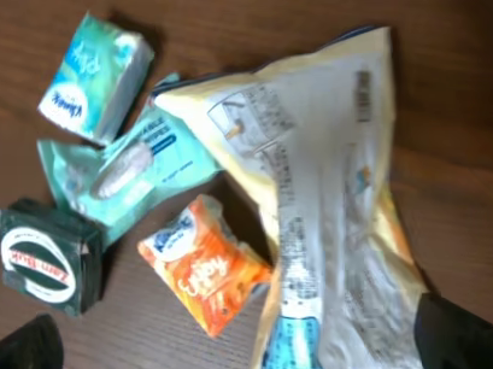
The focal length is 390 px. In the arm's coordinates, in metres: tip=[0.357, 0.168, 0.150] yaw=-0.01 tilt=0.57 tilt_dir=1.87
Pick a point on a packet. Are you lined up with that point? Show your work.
Packet: at (209, 265)
Where the gripper would land: (270, 283)
Offset right in the picture ≈ -0.032 m
Offset up in the picture ≈ 0.011 m
Picture right, in the arm's axes = (cos(yaw), sin(yaw)) = (cos(-0.01), sin(-0.01)) = (1.000, -0.010)
Picture up, in the arm's axes = (-sin(yaw), cos(yaw)) = (0.010, 1.000)
Move = offset right * picture right + offset up * picture up = -0.032 * (1.000, -0.010) + 0.011 * (0.010, 1.000) = (-0.032, 0.011) m
New position = tip + move = (0.357, 0.168) + (-0.032, 0.011) = (0.325, 0.179) m
Length of the move = sqrt((-0.032)^2 + 0.011^2) = 0.034 m
Lined up (within 0.02 m)? 0.034 >= 0.02, so no
